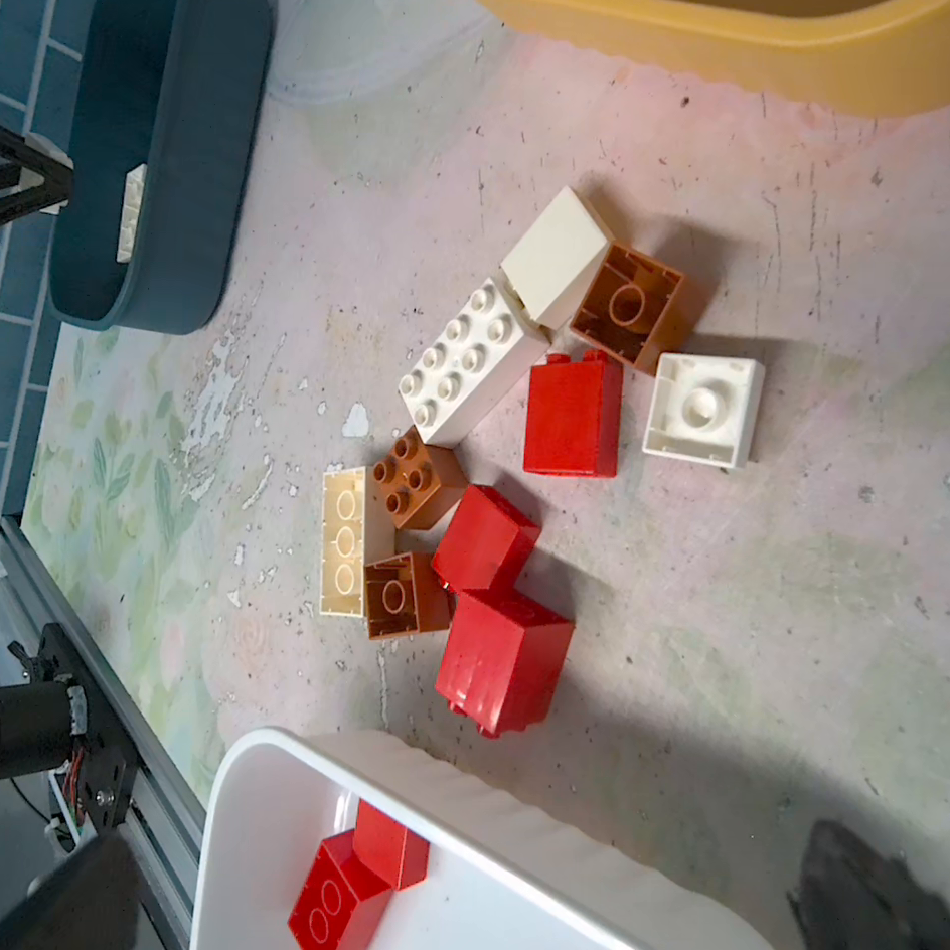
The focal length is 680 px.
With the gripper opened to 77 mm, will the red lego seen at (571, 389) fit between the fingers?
yes
